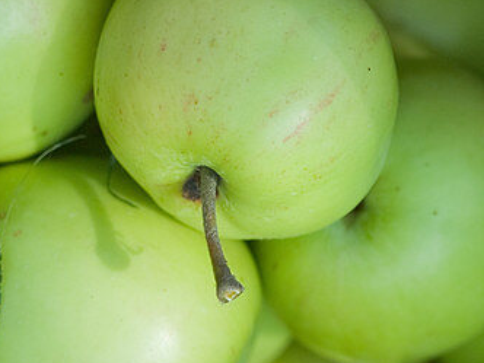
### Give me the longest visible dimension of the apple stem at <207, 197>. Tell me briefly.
close to 2.5cm

